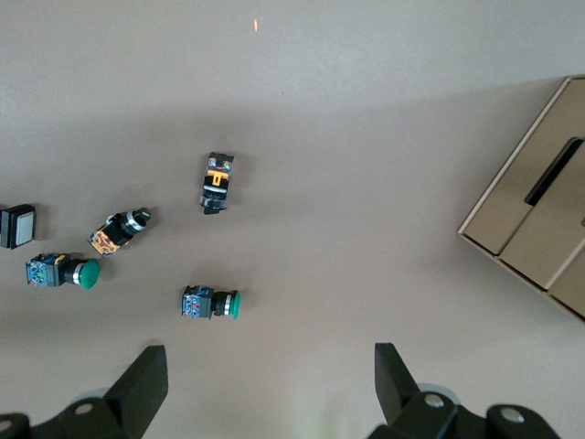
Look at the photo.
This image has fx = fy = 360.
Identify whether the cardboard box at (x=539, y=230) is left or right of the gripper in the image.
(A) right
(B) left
A
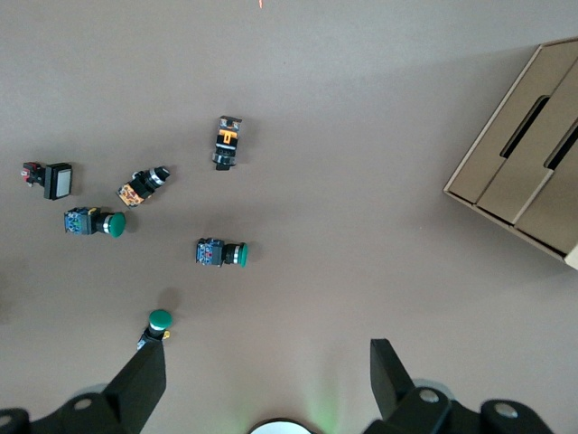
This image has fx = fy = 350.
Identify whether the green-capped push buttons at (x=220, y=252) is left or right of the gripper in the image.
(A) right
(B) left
B
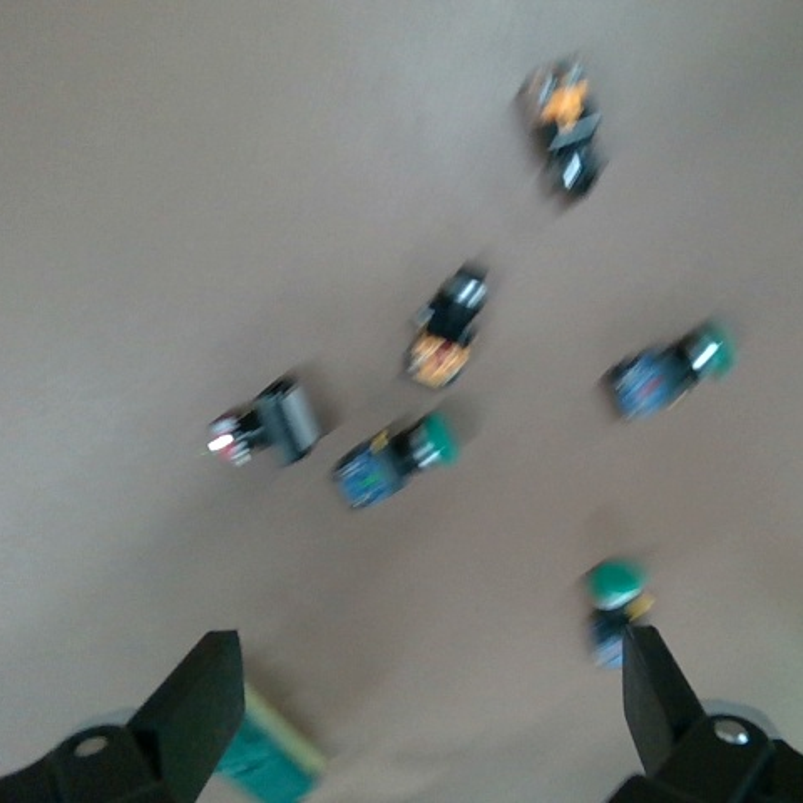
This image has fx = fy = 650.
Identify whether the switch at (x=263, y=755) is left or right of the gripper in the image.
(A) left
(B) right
A
